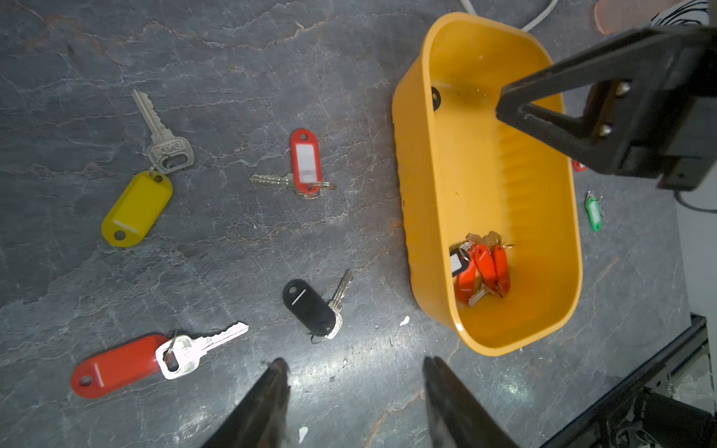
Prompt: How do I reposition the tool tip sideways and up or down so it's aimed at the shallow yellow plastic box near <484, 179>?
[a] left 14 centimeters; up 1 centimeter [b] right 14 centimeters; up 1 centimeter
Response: [b]

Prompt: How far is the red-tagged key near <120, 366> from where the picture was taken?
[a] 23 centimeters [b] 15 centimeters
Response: [b]

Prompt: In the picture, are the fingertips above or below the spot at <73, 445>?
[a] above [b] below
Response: [a]

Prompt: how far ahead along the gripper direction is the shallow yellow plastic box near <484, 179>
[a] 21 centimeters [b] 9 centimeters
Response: [a]

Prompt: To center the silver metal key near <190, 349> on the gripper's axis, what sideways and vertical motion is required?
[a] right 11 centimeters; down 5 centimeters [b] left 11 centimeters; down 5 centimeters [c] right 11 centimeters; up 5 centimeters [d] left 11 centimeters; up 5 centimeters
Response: [b]

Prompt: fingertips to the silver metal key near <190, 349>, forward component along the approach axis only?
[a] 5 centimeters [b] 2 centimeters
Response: [a]

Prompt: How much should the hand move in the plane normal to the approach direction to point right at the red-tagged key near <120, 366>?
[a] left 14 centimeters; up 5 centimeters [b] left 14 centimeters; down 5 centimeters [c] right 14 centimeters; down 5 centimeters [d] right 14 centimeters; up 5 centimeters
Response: [b]

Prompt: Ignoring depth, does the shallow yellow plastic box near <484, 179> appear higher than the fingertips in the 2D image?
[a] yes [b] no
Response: [a]

